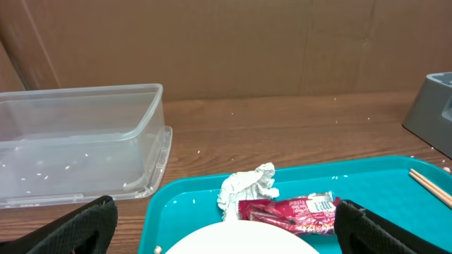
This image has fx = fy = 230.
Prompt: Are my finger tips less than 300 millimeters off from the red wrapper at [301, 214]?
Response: Yes

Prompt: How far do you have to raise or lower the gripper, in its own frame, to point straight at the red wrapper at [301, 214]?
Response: Down: 142 millimeters

